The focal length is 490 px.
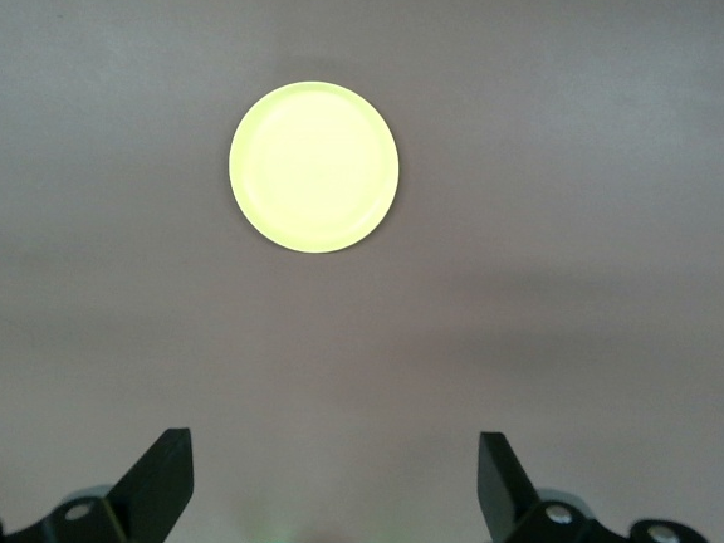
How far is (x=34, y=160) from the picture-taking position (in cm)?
53.6

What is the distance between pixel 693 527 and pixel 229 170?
0.807 metres

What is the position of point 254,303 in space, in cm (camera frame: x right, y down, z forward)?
(-12.8, 3.8, 58.6)

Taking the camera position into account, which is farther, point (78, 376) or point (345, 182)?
point (78, 376)

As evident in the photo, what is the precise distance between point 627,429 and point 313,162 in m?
0.544

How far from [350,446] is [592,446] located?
13.01 inches

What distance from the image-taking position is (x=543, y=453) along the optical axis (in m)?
0.653

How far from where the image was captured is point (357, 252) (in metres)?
0.575

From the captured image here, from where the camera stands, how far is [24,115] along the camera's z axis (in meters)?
0.524

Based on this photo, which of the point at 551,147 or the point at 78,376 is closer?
the point at 551,147

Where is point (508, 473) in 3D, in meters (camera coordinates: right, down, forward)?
(0.037, 0.051, 0.121)

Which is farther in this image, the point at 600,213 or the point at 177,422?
the point at 177,422

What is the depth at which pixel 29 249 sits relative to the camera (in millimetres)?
560

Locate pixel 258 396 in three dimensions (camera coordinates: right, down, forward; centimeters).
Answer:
(-13.0, 15.8, 61.6)

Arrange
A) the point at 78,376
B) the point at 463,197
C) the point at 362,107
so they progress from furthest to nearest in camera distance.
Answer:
1. the point at 78,376
2. the point at 463,197
3. the point at 362,107

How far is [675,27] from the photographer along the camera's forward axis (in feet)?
1.720

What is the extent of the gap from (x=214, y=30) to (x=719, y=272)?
66.4cm

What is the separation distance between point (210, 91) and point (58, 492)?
0.548 meters

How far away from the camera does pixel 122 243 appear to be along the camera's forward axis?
22.14 inches

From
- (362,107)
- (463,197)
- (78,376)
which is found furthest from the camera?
(78,376)

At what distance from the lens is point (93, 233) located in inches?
21.98

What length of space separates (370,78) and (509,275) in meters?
0.282

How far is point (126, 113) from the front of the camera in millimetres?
528
